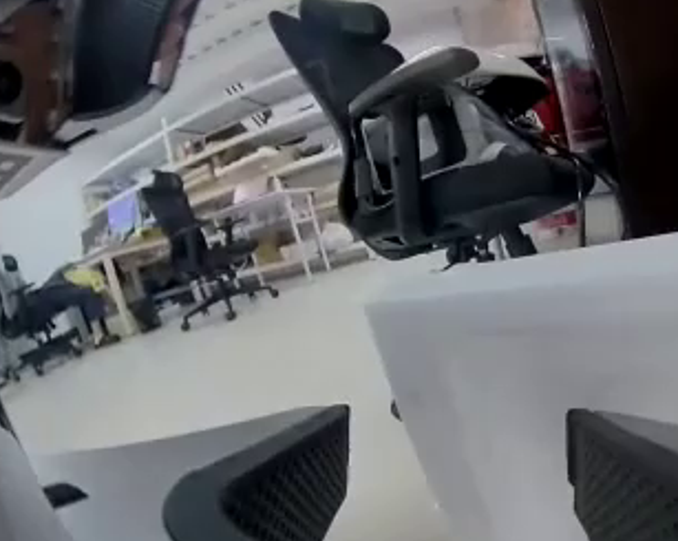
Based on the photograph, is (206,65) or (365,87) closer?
(365,87)

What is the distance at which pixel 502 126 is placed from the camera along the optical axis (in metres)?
0.508

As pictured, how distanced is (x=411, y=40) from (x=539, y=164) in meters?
3.837

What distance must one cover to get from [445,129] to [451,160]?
0.057 metres

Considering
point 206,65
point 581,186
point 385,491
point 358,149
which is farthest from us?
point 206,65

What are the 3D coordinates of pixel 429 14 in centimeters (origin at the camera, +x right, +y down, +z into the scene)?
(77.2, -277.0, 294.3)

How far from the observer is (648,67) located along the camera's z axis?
43.7 cm

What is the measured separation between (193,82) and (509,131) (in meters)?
4.428

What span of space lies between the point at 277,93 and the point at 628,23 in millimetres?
3470

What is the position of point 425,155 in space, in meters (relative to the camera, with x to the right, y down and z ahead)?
(0.151, -0.214, 0.584)

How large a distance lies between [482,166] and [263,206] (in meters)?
3.058

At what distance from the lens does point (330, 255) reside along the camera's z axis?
11.222 ft

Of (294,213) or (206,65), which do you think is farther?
(206,65)

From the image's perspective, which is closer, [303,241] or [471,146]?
[471,146]

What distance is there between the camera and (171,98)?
403.2cm

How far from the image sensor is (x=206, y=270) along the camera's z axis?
8.371 feet

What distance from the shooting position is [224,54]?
11.579 ft

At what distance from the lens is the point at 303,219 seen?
334.0 cm

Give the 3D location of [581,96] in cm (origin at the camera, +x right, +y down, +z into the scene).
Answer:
(58.7, -45.6, 62.1)

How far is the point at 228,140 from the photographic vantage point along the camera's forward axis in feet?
10.963

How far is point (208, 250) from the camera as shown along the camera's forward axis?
2578 millimetres

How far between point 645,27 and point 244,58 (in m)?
4.087

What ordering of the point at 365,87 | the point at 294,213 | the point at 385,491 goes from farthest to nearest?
the point at 294,213 > the point at 365,87 > the point at 385,491
